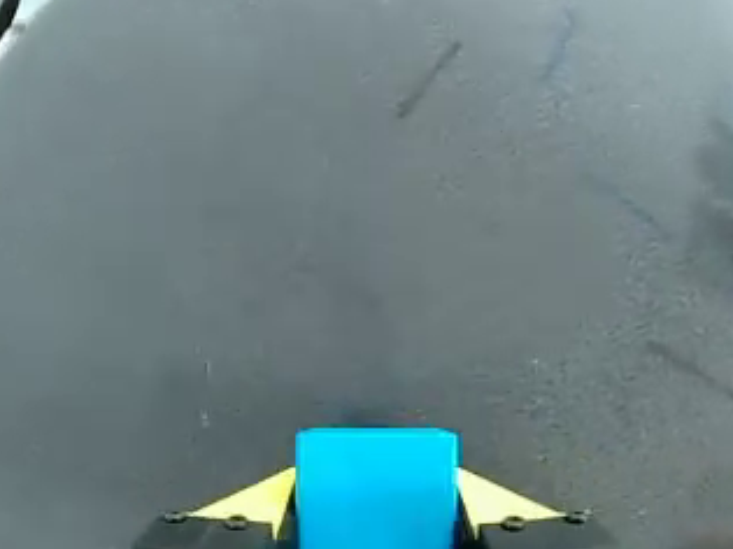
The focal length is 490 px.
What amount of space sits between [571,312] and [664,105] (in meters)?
0.093

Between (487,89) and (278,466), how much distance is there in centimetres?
13.2

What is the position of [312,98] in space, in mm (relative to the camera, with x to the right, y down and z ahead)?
(-17, -56, 150)

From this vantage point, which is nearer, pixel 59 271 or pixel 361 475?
pixel 361 475

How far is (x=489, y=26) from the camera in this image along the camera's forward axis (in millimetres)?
159

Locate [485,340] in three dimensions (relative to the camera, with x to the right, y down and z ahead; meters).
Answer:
(0.032, 0.018, 0.129)

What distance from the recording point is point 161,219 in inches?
5.49

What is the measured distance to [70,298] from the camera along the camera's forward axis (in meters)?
0.133

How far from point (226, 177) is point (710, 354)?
0.161 metres

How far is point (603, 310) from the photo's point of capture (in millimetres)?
130

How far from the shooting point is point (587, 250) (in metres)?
0.135

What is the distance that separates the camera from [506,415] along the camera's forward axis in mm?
123

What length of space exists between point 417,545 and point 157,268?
10.3cm

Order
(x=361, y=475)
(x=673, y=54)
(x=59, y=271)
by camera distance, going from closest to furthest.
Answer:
1. (x=361, y=475)
2. (x=59, y=271)
3. (x=673, y=54)

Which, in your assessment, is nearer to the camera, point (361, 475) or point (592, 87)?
point (361, 475)

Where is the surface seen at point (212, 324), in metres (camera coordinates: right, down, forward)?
(-0.042, 0.014, 0.131)

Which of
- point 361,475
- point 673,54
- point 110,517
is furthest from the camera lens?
point 673,54

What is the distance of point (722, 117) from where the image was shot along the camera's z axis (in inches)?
5.91

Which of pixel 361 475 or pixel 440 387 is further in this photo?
pixel 440 387

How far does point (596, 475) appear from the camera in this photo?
0.118 metres

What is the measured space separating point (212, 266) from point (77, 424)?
0.064 metres

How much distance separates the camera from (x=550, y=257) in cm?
13.5

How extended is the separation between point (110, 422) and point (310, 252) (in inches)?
3.02
